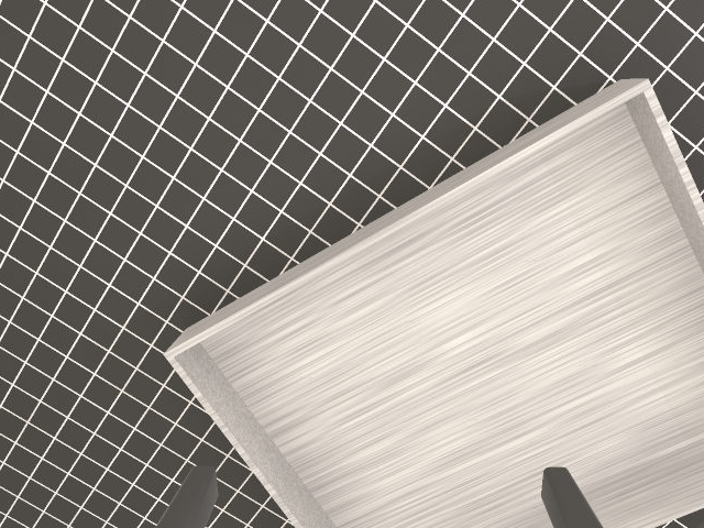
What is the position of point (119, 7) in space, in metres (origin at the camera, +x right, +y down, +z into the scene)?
(-0.102, -0.113, 0.254)

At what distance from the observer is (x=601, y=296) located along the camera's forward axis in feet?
0.887

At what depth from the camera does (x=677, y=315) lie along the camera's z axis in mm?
270

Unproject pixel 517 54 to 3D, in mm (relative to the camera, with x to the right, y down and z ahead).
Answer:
(72, -91, 244)

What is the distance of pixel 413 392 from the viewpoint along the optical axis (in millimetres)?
295

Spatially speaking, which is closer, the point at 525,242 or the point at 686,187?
the point at 686,187

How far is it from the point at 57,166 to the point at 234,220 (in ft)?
0.290

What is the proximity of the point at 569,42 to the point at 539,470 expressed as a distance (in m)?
0.217

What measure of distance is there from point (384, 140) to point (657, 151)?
11.8cm

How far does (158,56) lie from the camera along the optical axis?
0.849 feet

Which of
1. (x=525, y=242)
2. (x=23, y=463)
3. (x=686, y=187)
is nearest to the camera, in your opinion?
(x=686, y=187)

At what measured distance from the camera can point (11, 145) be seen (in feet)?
0.912

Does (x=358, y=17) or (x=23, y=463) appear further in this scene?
(x=23, y=463)

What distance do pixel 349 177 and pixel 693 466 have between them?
234 mm

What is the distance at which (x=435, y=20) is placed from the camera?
24.3cm

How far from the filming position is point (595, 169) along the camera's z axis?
0.253 metres

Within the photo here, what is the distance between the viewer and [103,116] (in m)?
0.269
